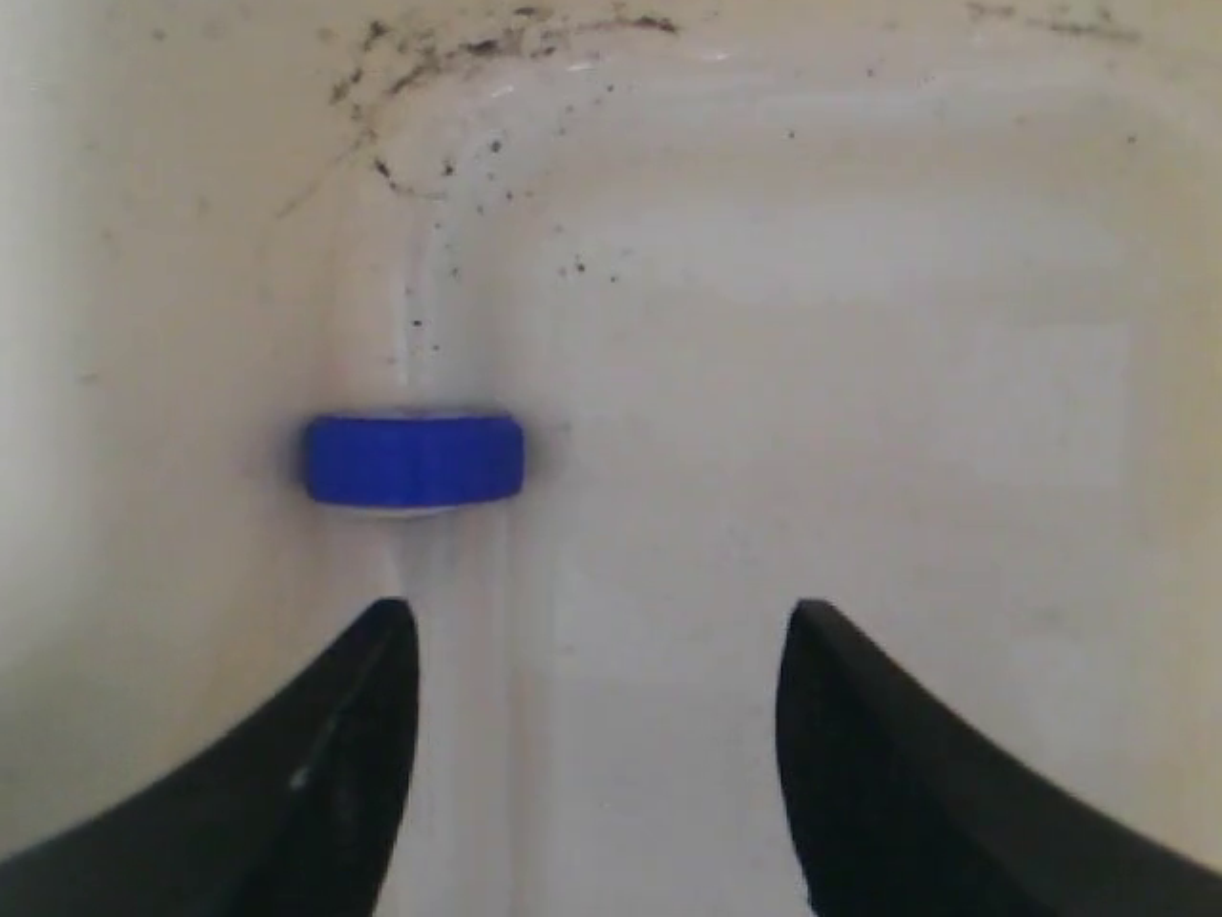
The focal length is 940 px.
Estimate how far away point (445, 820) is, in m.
0.164
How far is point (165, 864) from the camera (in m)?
0.064
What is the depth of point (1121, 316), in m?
0.136
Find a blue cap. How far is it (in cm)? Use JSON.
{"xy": [392, 463], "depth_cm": 13.9}
